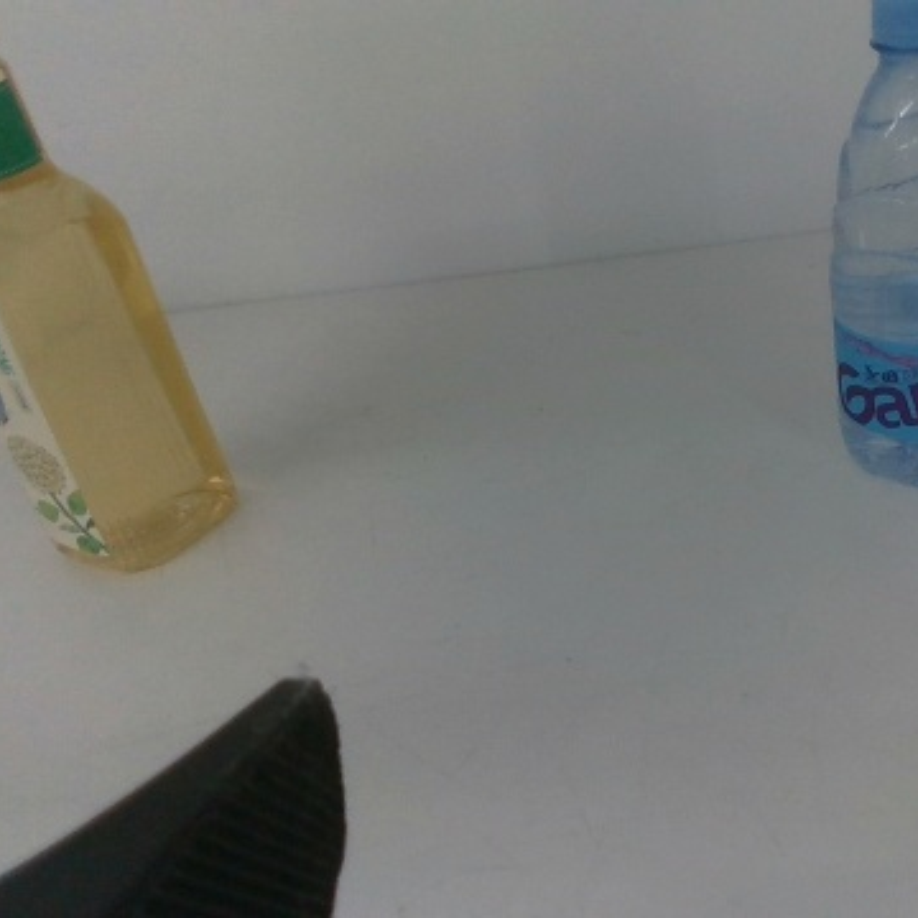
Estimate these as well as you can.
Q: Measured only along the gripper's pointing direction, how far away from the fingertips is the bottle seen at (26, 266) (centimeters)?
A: Around 27.1 cm forward.
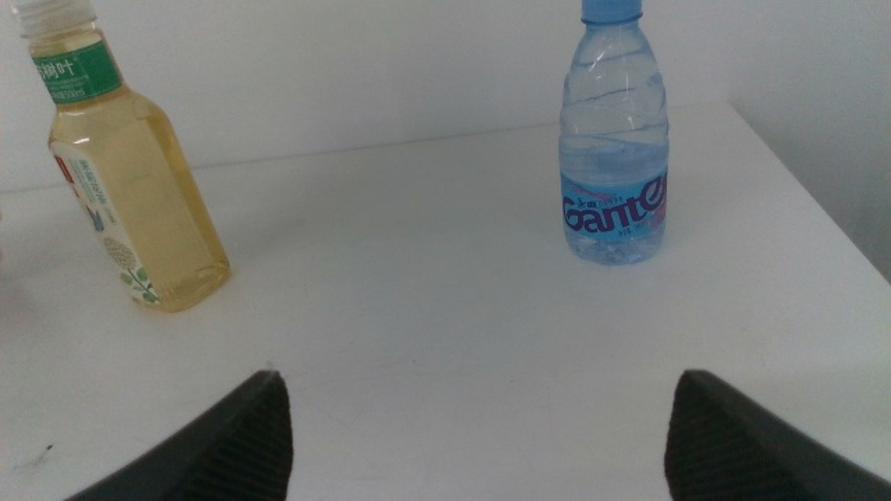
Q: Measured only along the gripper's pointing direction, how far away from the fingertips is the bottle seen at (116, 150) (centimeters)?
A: Around 26.7 cm forward.
